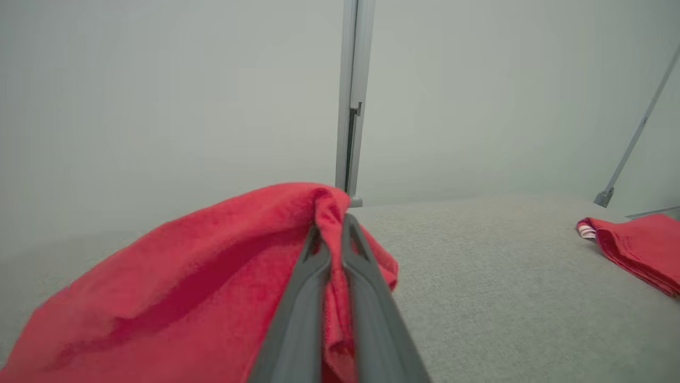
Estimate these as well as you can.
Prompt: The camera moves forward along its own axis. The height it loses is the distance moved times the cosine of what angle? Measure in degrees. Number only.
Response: 64

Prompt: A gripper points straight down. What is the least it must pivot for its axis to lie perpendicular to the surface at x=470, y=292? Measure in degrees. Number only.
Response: 0

